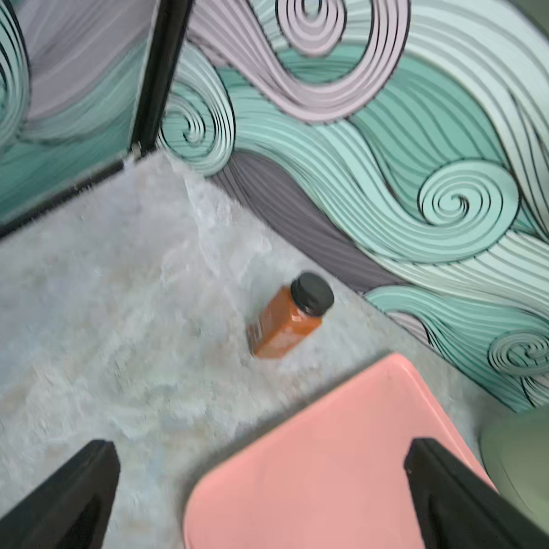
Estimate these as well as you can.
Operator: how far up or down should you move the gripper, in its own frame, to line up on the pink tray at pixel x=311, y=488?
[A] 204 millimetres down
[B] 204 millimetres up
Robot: A
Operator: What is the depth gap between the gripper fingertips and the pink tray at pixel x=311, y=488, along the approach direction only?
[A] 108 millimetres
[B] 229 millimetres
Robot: A
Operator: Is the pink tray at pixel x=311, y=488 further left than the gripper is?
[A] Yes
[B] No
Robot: B
